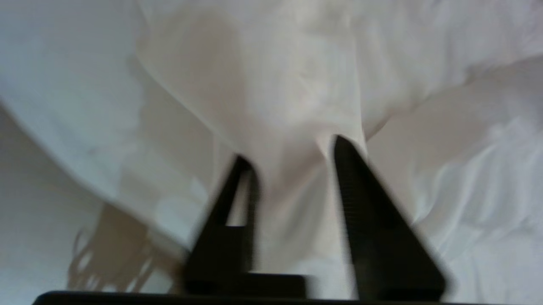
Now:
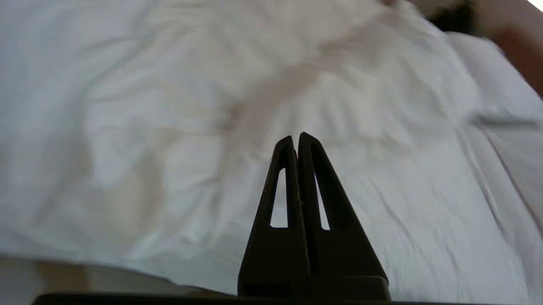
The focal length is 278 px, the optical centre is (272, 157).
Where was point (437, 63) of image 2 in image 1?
out of view
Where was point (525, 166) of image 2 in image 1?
out of view
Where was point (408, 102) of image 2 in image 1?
out of view
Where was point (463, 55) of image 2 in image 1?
out of view
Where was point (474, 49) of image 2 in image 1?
out of view
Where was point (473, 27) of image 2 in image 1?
out of view
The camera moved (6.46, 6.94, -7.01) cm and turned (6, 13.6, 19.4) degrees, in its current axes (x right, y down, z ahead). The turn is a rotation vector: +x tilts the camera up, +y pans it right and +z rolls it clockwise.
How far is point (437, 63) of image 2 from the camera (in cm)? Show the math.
Same point in image 1: out of view, so can't triangulate
Depth by eye: about 74.7 cm
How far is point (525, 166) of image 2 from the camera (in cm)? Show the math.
Same point in image 1: out of view, so can't triangulate
Depth by eye: about 108.7 cm
